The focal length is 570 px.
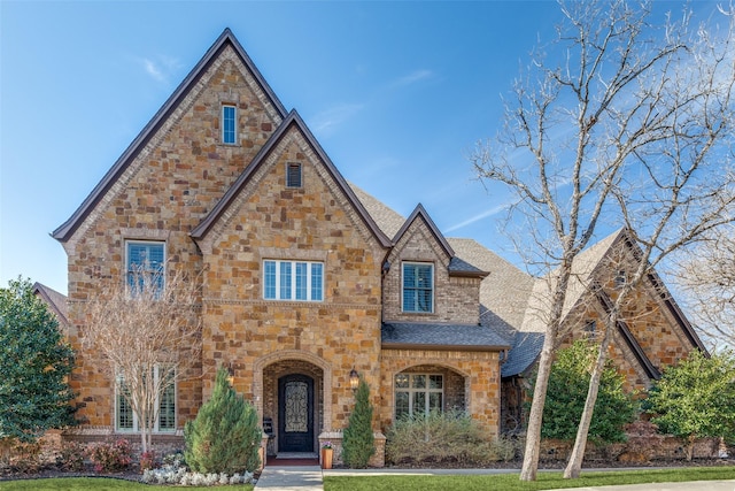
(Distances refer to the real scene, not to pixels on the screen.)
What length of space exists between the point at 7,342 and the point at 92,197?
435cm

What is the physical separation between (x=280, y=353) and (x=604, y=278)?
442 inches

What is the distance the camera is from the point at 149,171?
1667 centimetres

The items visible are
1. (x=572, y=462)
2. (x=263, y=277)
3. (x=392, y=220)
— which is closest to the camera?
(x=572, y=462)

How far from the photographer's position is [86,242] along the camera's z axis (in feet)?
52.7

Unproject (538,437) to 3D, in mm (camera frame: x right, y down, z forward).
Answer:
(3899, 4385, 13055)

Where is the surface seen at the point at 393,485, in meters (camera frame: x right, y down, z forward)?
(0.55, 5.13, 12.21)

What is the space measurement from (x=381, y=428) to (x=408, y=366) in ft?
6.27

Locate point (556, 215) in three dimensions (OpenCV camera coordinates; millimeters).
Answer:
(4464, -706, 13492)

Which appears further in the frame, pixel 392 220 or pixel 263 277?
pixel 392 220

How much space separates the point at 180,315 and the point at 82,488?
4.94m

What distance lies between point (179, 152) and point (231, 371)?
6.62 m

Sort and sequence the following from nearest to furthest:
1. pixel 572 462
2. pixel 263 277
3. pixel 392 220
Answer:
pixel 572 462 < pixel 263 277 < pixel 392 220

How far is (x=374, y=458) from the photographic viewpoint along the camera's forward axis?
15.4 metres

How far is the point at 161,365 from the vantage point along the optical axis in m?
15.9

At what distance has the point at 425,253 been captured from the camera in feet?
61.1

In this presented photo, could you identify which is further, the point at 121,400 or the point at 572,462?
the point at 121,400

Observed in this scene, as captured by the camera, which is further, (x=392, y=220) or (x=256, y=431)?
(x=392, y=220)

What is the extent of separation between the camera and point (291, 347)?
51.5ft

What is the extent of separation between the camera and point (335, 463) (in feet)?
50.3

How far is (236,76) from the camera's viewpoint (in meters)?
17.4

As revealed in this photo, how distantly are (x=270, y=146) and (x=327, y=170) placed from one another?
1737 mm

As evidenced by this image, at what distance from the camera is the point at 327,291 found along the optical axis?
16.0 m
